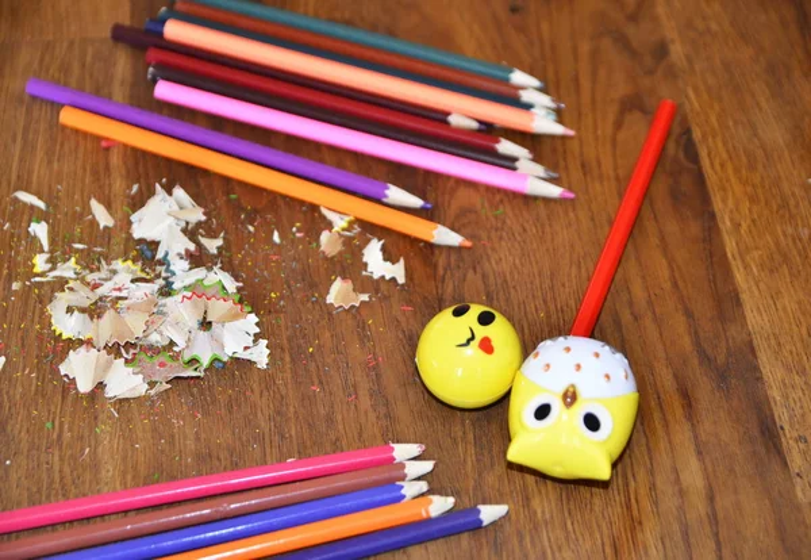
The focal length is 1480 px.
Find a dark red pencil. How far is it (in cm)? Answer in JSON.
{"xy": [341, 119], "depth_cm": 58.4}
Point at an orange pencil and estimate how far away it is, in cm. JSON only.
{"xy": [358, 76], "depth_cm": 58.7}
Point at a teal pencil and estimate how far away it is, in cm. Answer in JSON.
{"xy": [350, 61], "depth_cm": 59.9}
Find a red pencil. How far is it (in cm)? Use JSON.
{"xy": [333, 102], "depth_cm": 58.5}
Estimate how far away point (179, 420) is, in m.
0.532
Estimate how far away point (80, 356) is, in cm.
54.0
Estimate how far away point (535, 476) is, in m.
0.520
